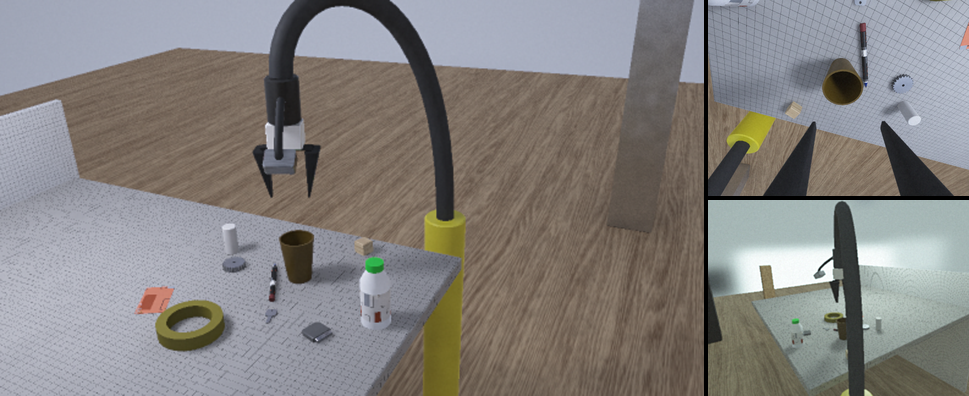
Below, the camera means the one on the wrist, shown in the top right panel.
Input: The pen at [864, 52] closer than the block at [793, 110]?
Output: yes
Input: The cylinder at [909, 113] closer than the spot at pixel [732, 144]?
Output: yes
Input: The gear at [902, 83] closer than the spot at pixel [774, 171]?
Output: yes
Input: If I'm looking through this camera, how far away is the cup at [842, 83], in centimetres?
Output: 28 centimetres
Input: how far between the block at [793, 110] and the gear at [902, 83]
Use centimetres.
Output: 26 centimetres
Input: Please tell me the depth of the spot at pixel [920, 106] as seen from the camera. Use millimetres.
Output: 347 millimetres
